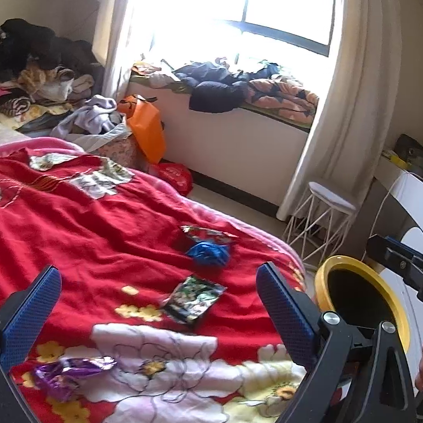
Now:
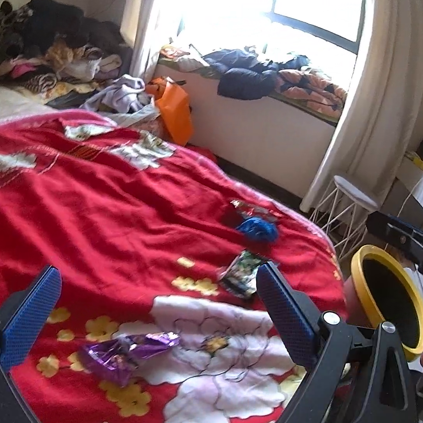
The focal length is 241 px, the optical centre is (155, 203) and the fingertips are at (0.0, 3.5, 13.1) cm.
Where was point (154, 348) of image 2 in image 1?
[88, 370]
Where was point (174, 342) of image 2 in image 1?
[109, 366]
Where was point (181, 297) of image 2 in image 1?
[120, 325]
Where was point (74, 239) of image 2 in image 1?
[27, 273]
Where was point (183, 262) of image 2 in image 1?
[127, 290]
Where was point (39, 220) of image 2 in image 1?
out of view
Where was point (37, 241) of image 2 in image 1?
out of view
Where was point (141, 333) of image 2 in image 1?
[82, 357]
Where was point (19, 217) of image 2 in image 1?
out of view
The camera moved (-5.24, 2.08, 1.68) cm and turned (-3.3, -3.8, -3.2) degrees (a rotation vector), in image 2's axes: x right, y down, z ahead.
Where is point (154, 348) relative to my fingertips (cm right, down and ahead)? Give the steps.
Same point in image 1: (88, 370)
Lens distortion: too large to triangulate
Depth: about 15.6 cm
Right of the camera: about -0.1 cm
Down from the camera: about 10.9 cm
From the fingertips = (right, down, depth) - fingertips = (-0.1, 10.9, 15.6) - (0.0, 3.5, 13.1) = (-0.1, 7.4, 2.5) cm
Between the fingers? no
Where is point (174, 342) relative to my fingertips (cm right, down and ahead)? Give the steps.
Same point in image 1: (109, 366)
Lens distortion: too large to triangulate
Depth: about 16.7 cm
Right of the camera: about 1.6 cm
Down from the camera: about 11.1 cm
From the fingertips = (right, down, depth) - fingertips = (1.6, 11.1, 16.7) - (0.0, 3.5, 13.1) = (1.6, 7.6, 3.6) cm
Between the fingers? no
